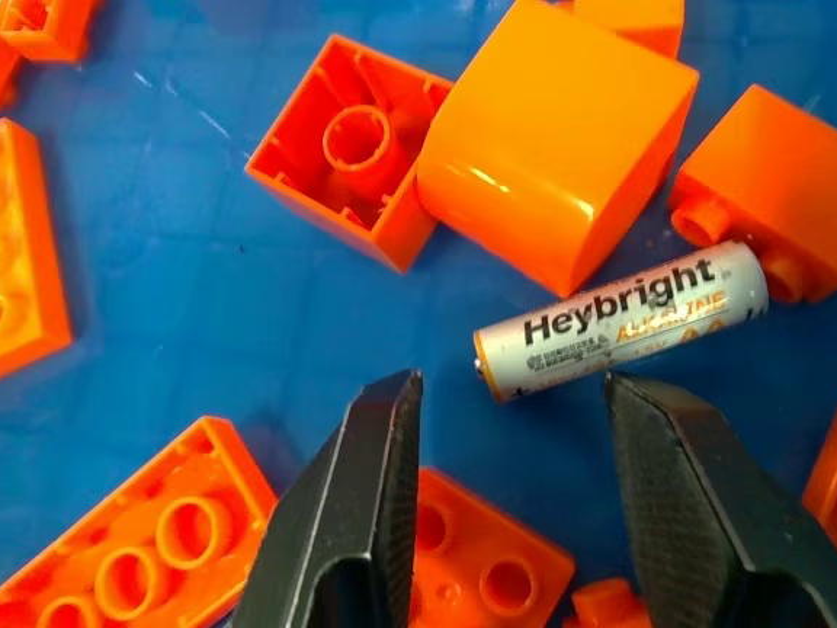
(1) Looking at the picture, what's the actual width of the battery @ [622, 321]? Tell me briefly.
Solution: Around 1.4 centimetres, I'd say.
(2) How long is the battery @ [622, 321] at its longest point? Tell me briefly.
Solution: Estimated 5.1 centimetres.
